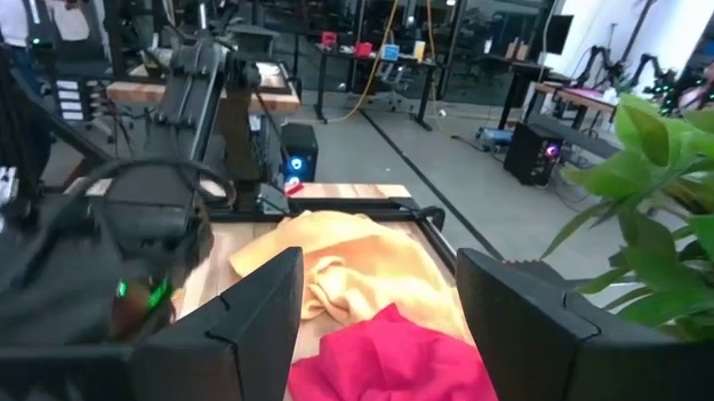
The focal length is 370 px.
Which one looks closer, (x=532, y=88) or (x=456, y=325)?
(x=456, y=325)

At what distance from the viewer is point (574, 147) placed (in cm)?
359.5

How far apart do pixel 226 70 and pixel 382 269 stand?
383mm

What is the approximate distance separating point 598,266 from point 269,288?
2.805m

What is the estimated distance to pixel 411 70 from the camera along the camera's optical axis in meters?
4.696

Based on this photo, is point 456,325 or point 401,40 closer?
point 456,325

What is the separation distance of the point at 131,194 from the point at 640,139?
0.968ft

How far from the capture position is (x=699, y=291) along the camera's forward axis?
13.7cm

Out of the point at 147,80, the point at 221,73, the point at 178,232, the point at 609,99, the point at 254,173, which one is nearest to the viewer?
the point at 178,232

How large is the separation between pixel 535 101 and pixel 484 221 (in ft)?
6.136

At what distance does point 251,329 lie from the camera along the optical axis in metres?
0.065

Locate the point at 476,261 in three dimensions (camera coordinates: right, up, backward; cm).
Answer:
(3.0, -1.5, -9.2)

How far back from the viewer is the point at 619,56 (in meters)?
3.606

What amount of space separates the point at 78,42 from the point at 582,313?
363.9 centimetres

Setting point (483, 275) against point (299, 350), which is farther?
point (299, 350)

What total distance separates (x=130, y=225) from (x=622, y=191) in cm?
26.5

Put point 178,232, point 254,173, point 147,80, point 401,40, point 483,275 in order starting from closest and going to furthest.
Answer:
point 483,275 < point 178,232 < point 254,173 < point 147,80 < point 401,40

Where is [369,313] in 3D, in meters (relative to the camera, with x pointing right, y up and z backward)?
(0.017, -0.155, -0.511)

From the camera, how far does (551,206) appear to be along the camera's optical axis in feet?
10.150

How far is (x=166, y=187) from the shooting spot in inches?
10.38

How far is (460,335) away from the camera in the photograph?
1.664ft

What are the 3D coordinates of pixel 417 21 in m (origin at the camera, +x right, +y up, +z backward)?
(0.728, 2.153, -4.430)

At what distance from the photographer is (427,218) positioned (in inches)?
31.52
